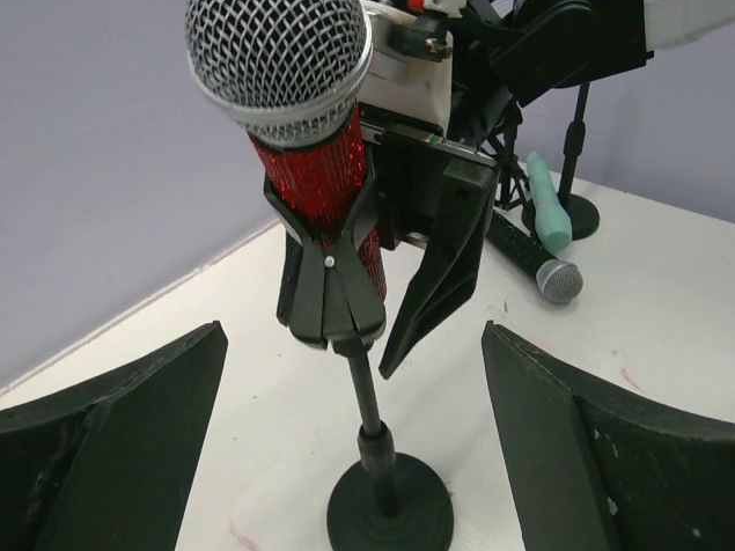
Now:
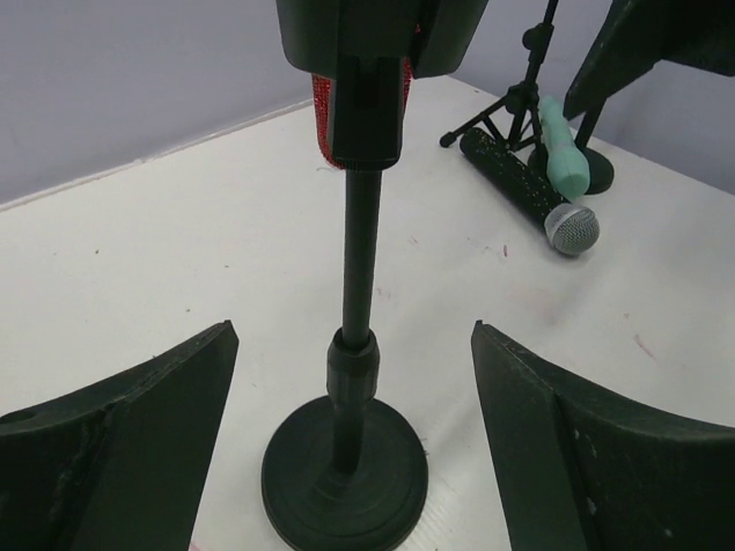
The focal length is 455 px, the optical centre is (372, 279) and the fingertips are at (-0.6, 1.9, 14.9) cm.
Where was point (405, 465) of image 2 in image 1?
[434, 506]
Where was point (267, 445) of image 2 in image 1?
[329, 500]
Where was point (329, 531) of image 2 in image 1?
out of view
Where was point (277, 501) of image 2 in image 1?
[340, 545]
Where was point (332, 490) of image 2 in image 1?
[380, 531]
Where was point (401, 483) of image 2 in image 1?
[431, 520]
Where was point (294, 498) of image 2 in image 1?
[352, 541]
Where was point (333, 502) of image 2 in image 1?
[381, 541]
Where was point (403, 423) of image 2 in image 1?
[429, 471]
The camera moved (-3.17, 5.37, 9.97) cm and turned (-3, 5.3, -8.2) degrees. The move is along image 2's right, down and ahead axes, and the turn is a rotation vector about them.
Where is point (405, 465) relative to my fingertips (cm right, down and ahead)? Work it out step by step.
Same point in image 1: (434, 506)
Lens distortion: small
With the camera's turn undone = (434, 506) rotated by (3, -5.3, 8.2) degrees = (360, 479)
Disparity in x = 360 - 405 = -45 px
Pixels from centre = 360 - 372 = -12 px
Depth = (focal length × move right - pixels from centre × move ahead) / disparity = (455 × (-3.17) - (-12) × 9.97) / (-45) = (-1442.35 - (-119.64)) / (-45) = -1322.71 / (-45) = 29.4 cm
Right of the camera = (x - centre x) × depth / focal length = (405 - 372) × 29.4 / 455 = 2.1 cm
Down from the camera = (y - centre y) × depth / focal length = (465 - 279) × 29.4 / 455 = 12.0 cm
From the fingertips = (right, down, depth) - fingertips = (2.1, 12.0, 29.4) - (-0.6, 1.9, 14.9) = (2.7, 10.1, 14.5) cm
Between the fingers? no
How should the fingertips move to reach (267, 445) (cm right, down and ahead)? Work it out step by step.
Same point in image 1: (329, 500)
Lens distortion: small, but the point shifts too little to triangulate reliably
Depth ≈ 30.3 cm
Right of the camera = (x - centre x) × depth / focal length = (267 - 372) × 30.3 / 455 = -7.0 cm
Down from the camera = (y - centre y) × depth / focal length = (445 - 279) × 30.3 / 455 = 11.1 cm
From the fingertips = (right, down, depth) - fingertips = (-7.0, 11.1, 30.3) - (-0.6, 1.9, 14.9) = (-6.4, 9.2, 15.4) cm
Between the fingers? no
